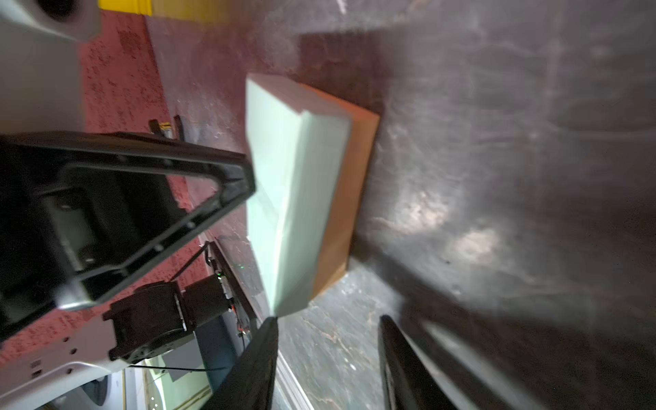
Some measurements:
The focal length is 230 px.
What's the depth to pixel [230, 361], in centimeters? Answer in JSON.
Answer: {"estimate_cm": 53.7}
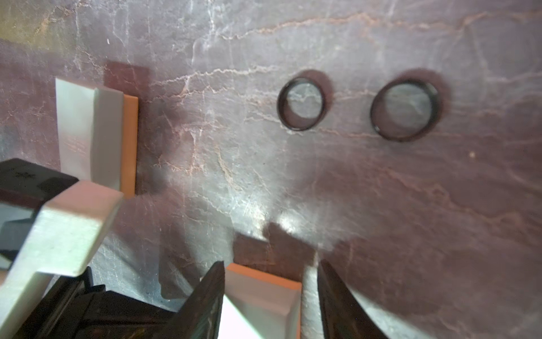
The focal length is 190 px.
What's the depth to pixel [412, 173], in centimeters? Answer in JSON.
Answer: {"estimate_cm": 8.1}
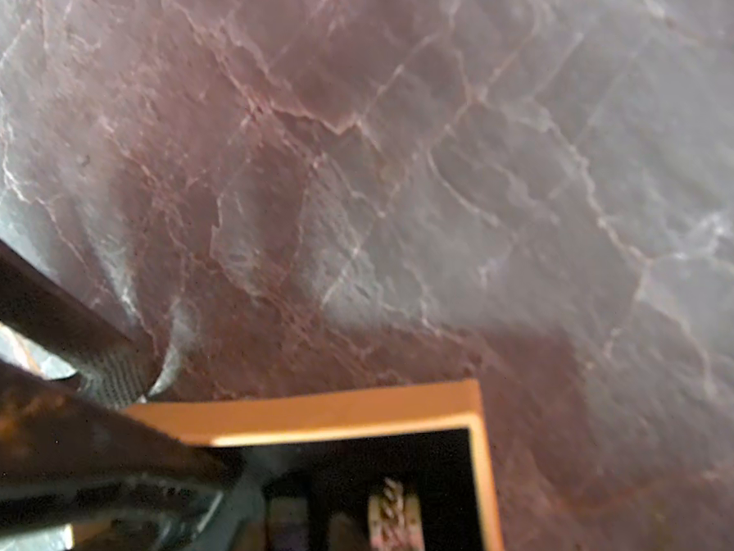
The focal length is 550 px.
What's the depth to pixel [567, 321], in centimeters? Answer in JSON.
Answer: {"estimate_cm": 10.6}
